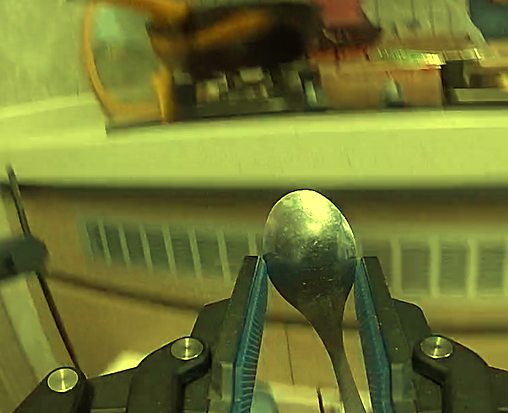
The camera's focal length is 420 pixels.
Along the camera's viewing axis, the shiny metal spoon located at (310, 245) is 12.4 cm out.
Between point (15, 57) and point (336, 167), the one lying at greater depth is point (15, 57).
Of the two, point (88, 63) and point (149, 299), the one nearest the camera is point (149, 299).
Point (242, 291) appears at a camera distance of 10.1 cm.
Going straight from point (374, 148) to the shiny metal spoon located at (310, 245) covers 23.2 cm.
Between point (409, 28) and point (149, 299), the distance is 73.3 cm.
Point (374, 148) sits 33.2 cm from the camera.
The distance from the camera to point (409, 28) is 78.7 cm.
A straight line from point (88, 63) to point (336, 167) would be 61.6 cm long.
